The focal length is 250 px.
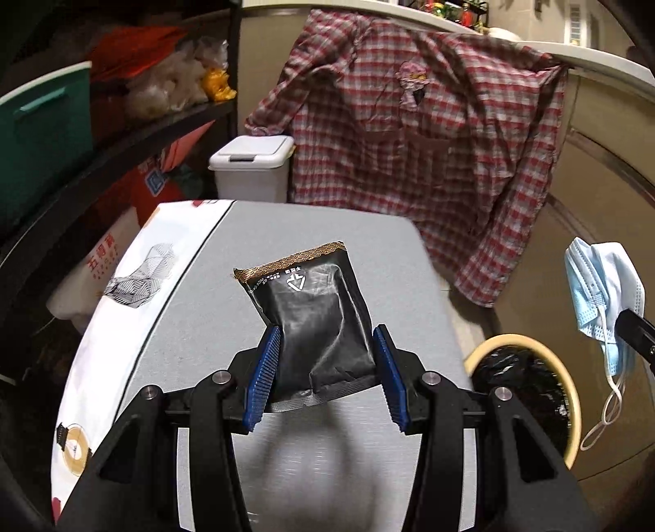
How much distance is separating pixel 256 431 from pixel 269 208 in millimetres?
359

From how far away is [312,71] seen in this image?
540 millimetres

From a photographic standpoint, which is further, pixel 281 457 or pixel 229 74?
pixel 229 74

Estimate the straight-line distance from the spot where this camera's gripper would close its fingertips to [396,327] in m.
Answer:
0.17

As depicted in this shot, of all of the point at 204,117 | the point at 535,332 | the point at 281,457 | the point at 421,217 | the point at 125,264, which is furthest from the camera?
the point at 421,217

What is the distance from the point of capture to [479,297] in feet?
1.97

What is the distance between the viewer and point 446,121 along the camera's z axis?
20.31 inches

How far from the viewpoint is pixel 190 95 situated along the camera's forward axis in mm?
511

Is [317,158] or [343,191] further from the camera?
[343,191]

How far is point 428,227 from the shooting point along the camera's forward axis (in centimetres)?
80.1

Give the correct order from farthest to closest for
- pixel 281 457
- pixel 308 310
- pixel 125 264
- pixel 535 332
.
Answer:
pixel 535 332, pixel 125 264, pixel 281 457, pixel 308 310

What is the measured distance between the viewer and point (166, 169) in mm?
458

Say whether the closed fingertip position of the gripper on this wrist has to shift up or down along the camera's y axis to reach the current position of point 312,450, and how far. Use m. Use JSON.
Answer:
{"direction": "down", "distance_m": 0.123}

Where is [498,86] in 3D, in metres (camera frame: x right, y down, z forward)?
(0.382, -0.405, 0.358)

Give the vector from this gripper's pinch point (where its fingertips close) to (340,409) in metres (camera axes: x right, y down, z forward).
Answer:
(0.011, 0.097, 0.076)

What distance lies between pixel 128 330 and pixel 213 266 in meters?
0.15

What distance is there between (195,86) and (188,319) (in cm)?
67.4

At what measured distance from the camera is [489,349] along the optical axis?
290mm

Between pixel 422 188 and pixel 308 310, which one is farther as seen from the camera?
pixel 422 188

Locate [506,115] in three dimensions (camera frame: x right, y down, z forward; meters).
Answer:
(0.397, -0.337, 0.378)

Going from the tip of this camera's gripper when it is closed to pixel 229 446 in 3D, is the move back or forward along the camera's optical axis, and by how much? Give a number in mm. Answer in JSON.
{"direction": "back", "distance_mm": 80}

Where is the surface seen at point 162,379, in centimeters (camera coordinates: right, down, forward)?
(-16.8, 11.5, 19.6)

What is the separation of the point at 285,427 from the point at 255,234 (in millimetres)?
282

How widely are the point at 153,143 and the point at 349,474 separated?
0.54m

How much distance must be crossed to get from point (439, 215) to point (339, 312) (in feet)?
2.44

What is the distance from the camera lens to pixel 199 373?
0.695ft

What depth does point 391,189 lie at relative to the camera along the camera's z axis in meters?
0.80
